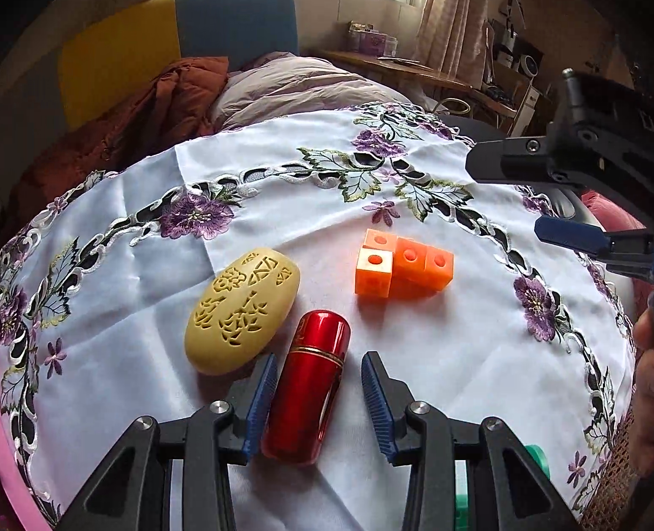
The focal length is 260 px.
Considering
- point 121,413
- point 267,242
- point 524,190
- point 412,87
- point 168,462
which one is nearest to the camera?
point 168,462

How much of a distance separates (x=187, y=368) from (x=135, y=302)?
59 mm

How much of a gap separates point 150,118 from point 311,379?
1.722ft

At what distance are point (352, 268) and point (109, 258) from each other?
18.1 centimetres

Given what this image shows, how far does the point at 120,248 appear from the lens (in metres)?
0.152

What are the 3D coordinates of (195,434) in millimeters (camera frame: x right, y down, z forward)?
(-38, 48, 56)

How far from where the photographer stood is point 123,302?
127 millimetres

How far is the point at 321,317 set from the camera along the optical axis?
11.8 centimetres

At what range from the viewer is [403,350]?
13.3 centimetres

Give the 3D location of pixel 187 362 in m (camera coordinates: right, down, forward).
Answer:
(-0.073, 0.049, 0.114)

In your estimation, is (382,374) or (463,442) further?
(382,374)

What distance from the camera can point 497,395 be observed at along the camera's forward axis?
0.117m

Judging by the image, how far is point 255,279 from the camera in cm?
12.2

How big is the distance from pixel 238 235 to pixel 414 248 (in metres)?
0.116

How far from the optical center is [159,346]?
0.381ft

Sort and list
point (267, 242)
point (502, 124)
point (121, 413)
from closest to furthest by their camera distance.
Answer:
point (121, 413) < point (267, 242) < point (502, 124)

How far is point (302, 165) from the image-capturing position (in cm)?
23.0

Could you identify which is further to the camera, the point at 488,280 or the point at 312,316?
the point at 488,280

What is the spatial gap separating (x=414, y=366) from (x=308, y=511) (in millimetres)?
93

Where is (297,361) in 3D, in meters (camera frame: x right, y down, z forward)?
(-0.013, 0.040, 0.105)

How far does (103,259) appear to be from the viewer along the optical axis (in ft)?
0.472

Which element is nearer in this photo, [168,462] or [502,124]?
[168,462]

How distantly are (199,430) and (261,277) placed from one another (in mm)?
79
